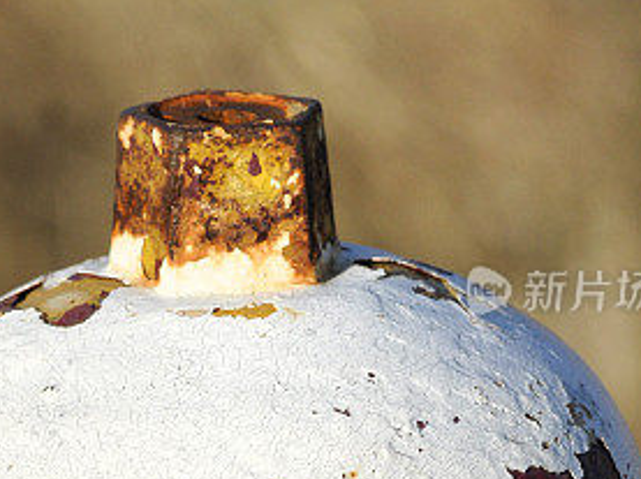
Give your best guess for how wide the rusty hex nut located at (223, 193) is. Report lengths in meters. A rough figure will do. Approx. 0.04m.
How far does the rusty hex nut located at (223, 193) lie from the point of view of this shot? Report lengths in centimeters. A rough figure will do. Approx. 60cm.
